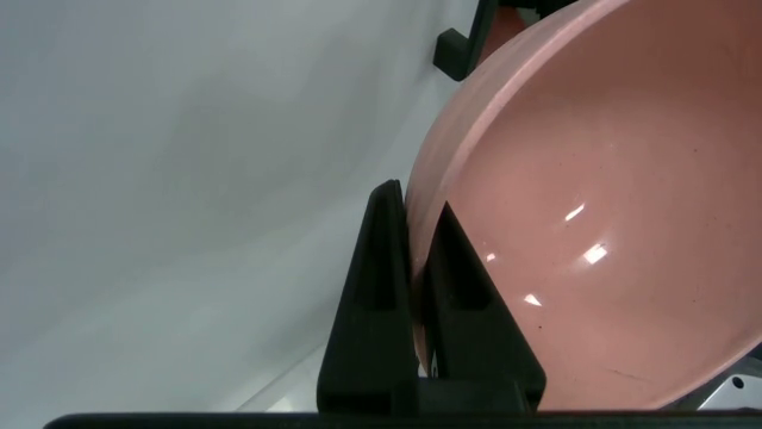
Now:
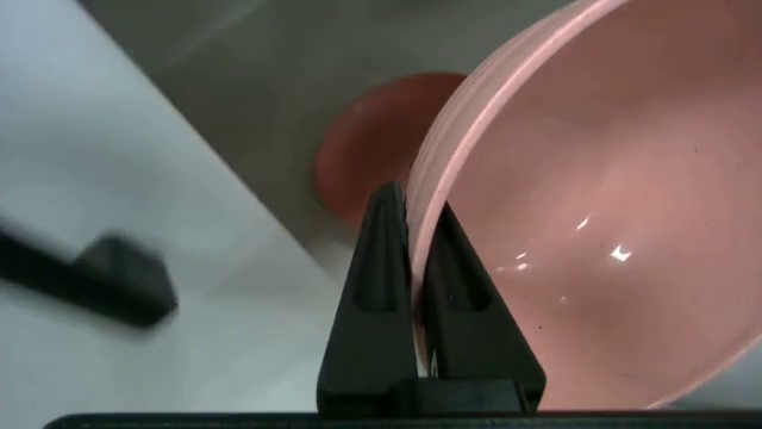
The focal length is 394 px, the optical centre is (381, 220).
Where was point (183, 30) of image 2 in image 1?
out of view
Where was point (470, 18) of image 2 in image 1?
out of view
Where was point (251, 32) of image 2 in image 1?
out of view
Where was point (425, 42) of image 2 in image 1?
out of view
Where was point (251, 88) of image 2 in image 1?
out of view
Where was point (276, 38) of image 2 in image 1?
out of view
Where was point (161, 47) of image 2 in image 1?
out of view
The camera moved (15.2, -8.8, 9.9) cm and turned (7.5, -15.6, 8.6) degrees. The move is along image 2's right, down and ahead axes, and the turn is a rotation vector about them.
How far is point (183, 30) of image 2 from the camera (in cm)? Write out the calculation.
Same point in image 1: out of view, so can't triangulate
Depth by eye ~ 53.6 cm
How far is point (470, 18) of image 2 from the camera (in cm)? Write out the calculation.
Same point in image 1: out of view, so can't triangulate
Depth by eye ~ 42.6 cm
